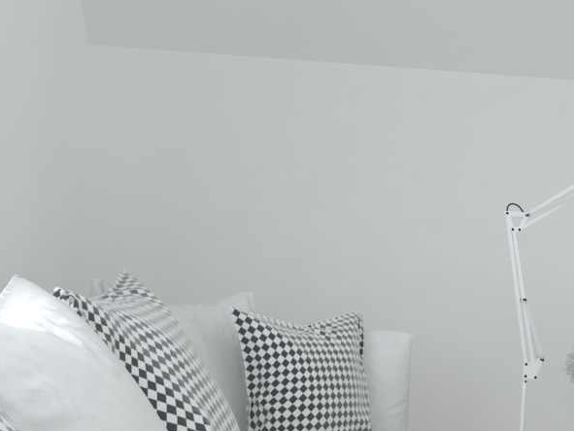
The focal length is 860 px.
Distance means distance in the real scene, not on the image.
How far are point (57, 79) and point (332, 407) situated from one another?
4.23 ft

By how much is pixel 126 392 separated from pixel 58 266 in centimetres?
174

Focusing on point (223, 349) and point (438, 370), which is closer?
point (223, 349)

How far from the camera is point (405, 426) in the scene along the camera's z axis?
2262mm

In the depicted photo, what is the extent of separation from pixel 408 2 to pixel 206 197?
927 mm

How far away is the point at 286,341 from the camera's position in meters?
1.97

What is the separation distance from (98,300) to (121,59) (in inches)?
65.2

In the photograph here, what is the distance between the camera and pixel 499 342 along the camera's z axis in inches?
117

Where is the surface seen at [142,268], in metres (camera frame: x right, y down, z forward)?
(-0.49, 0.18, 2.94)

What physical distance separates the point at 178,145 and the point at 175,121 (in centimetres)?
8

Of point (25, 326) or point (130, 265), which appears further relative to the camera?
point (130, 265)

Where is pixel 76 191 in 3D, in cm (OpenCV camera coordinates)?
(-71, -8, 291)

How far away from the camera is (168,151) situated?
9.69 feet

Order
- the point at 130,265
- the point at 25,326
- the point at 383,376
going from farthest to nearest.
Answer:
the point at 130,265 → the point at 383,376 → the point at 25,326

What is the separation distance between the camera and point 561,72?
2.98 meters

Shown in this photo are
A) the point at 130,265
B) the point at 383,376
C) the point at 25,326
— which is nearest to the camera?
the point at 25,326

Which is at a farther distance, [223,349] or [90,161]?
[90,161]

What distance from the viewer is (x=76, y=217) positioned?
9.63ft

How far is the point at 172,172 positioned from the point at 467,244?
1046 millimetres

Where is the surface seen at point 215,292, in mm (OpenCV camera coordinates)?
(-246, 262, 2939)

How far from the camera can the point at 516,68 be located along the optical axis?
9.75 feet

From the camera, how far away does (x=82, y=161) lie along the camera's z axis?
2943 mm

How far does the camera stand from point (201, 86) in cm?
297
